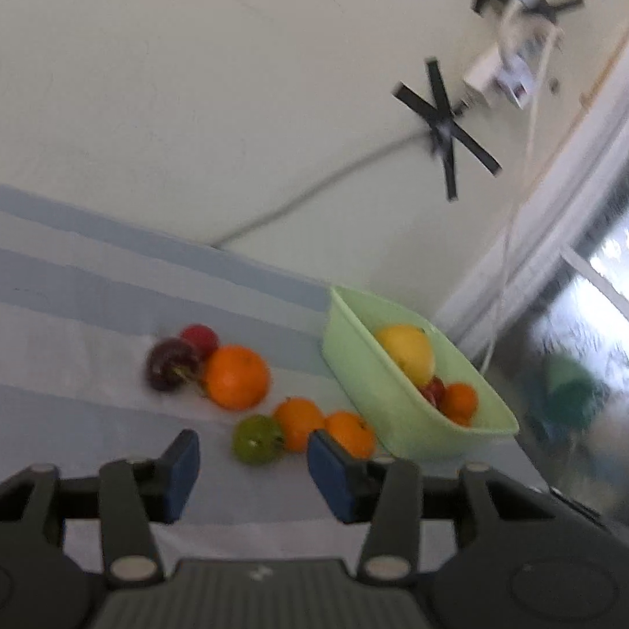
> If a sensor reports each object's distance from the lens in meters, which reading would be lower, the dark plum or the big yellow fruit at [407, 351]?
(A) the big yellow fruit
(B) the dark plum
B
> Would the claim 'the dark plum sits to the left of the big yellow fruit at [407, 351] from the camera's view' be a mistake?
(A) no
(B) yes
A
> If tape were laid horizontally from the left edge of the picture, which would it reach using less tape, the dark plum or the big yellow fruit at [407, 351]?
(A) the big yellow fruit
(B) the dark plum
B
